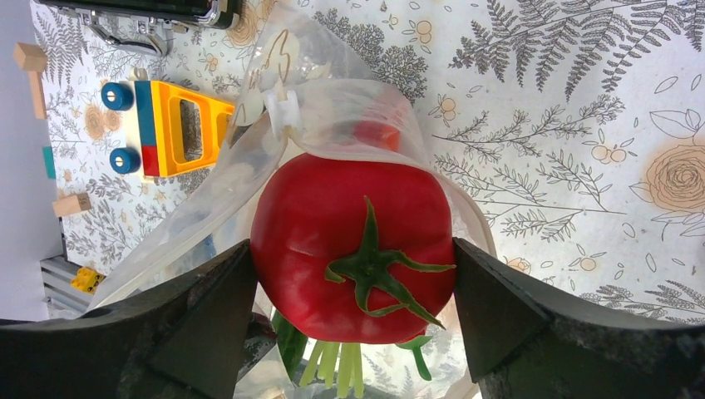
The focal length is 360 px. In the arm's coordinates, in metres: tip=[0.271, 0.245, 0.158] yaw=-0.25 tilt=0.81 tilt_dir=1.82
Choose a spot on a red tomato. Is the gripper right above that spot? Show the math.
Red tomato: at (309, 224)
Where the gripper would land: (354, 247)
Error right in the image ≈ 0.002 m
Error up in the image ≈ 0.018 m
Image right, in the arm's axes = (cos(yaw), sin(yaw)) = (cos(-0.25), sin(-0.25)) = (0.969, -0.247)
Image up, in the arm's axes = (-sin(yaw), cos(yaw)) = (0.247, 0.969)
Move = error right × image right + error up × image up = 0.002 × (0.969, -0.247) + 0.018 × (0.247, 0.969) = (0.006, 0.017) m
Target = tip + move = (0.271, 0.245) + (0.006, 0.017) = (0.277, 0.262) m
Length of the move = √(0.006² + 0.017²) = 0.018 m
Lined up (within 0.02 m)? 0.018 < 0.02, so yes
